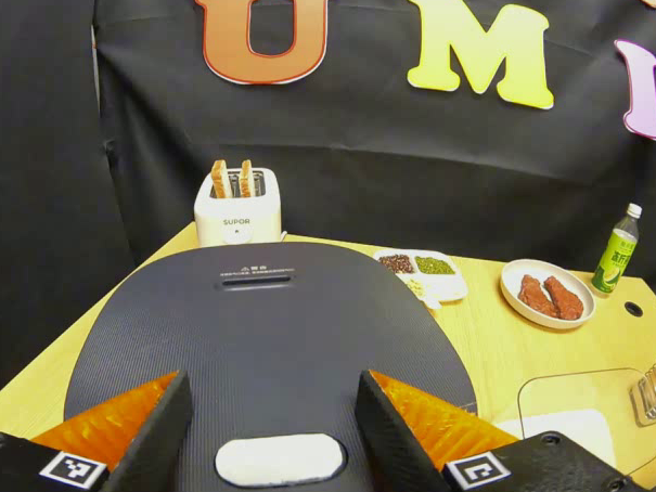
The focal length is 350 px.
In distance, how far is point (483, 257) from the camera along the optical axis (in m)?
0.761

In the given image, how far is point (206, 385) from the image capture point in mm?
141

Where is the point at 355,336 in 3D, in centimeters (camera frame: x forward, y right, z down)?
(18.0, 1.5, 5.5)

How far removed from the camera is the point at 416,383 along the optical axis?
15.1 cm

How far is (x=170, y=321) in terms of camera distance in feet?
0.585

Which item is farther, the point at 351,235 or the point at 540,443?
the point at 351,235

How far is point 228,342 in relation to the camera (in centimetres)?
16.8

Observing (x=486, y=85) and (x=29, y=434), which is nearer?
(x=29, y=434)

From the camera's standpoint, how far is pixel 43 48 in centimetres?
42.8

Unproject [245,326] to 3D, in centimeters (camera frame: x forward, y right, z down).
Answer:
(18.1, -4.4, 5.0)

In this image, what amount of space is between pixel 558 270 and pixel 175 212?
34.69 inches

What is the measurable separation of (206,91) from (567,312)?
0.830m

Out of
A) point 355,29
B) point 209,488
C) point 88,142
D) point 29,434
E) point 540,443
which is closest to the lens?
point 540,443

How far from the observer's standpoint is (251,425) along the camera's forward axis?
0.125 m

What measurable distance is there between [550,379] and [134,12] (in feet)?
3.639

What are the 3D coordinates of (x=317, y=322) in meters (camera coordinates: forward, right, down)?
(0.189, -0.005, 0.048)

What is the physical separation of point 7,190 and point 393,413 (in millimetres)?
802

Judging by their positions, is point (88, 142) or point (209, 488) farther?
point (88, 142)

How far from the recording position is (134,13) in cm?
52.9

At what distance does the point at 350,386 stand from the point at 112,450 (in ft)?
0.351

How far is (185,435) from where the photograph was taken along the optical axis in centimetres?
11.5

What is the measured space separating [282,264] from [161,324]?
0.317 ft

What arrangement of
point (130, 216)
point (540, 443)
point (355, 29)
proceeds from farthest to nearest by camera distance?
1. point (130, 216)
2. point (355, 29)
3. point (540, 443)
